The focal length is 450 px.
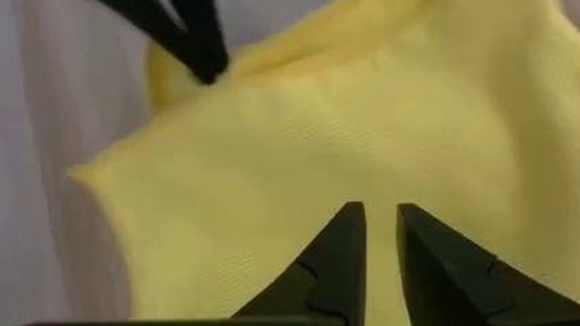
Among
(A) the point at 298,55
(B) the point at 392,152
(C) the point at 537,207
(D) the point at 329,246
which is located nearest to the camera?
(D) the point at 329,246

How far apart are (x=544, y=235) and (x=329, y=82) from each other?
9.3 centimetres

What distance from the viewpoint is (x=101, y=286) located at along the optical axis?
0.228m

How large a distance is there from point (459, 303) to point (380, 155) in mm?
98

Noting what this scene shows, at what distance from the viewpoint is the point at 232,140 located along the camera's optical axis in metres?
0.179

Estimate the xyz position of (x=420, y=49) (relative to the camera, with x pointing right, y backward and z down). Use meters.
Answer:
(0.050, -0.166, -0.043)

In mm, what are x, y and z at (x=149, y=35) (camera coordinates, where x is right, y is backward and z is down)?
(-49, -165, -45)

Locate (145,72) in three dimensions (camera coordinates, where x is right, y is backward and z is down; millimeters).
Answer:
(-76, -250, -49)

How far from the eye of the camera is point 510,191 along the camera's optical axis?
142mm

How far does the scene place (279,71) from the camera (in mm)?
178

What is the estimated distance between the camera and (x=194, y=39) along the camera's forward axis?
171 millimetres

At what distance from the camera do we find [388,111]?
16.4cm

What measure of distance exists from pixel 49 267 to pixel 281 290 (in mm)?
222

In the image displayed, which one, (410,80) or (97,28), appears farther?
(97,28)

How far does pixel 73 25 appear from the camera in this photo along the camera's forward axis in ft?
0.955

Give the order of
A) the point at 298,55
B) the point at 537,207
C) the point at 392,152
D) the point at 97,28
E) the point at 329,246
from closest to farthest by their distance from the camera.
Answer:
the point at 329,246 → the point at 537,207 → the point at 392,152 → the point at 298,55 → the point at 97,28

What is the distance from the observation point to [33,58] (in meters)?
0.301

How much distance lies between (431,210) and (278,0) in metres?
0.129

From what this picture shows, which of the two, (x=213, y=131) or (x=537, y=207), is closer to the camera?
(x=537, y=207)

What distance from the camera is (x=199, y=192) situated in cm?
18.7

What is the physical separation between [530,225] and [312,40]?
10.6 centimetres

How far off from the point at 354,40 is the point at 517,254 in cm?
9.9

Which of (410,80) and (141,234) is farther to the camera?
(141,234)
